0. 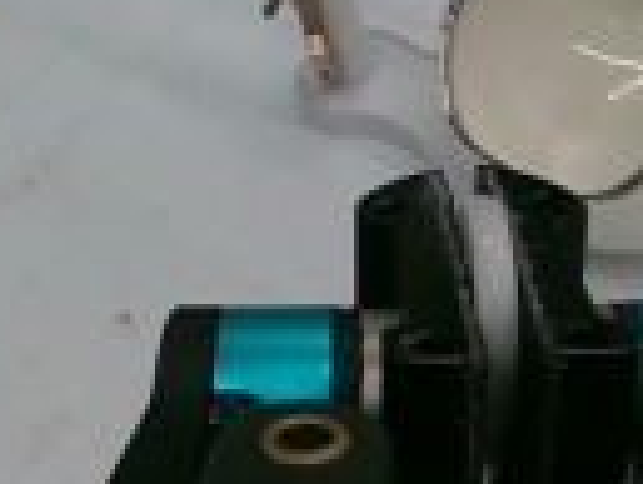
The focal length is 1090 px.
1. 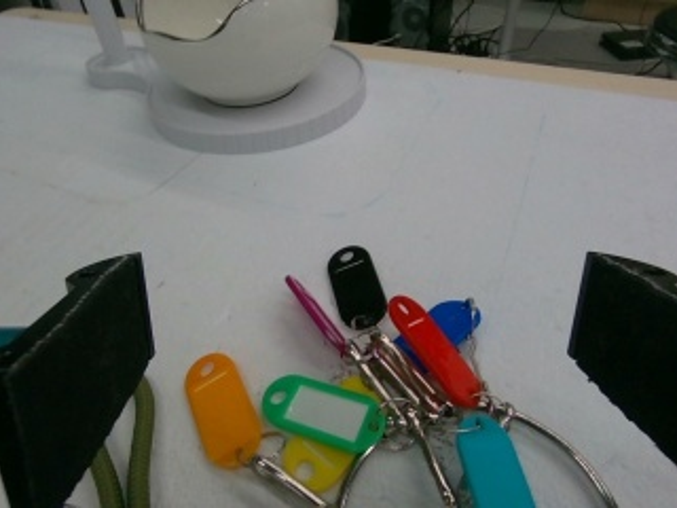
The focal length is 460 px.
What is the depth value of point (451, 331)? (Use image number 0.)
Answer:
87mm
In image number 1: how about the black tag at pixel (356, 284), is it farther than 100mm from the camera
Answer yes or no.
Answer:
yes
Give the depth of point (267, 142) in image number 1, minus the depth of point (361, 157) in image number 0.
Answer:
-183mm
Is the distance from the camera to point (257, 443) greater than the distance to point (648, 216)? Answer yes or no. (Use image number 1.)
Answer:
no
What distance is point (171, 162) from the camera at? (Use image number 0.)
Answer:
512mm
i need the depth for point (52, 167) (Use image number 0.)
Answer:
533mm
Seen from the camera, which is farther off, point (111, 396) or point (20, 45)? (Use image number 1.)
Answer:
point (20, 45)
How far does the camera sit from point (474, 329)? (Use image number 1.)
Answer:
196mm
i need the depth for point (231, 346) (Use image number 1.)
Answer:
194mm
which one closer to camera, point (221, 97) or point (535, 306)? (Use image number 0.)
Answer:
point (535, 306)
